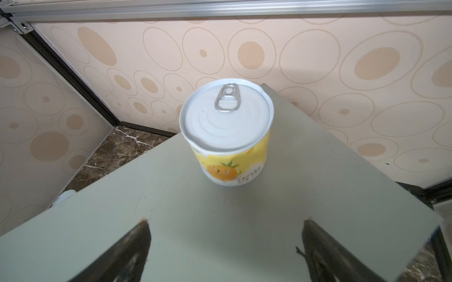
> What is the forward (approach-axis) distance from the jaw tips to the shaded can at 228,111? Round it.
0.06 metres ahead.
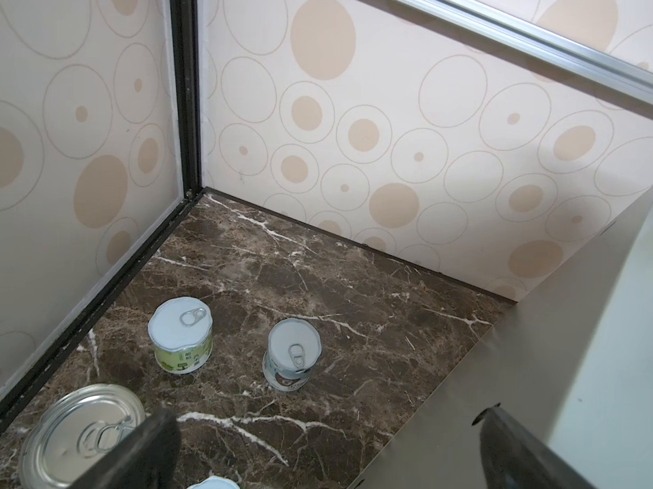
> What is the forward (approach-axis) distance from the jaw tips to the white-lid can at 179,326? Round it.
0.25 metres ahead.
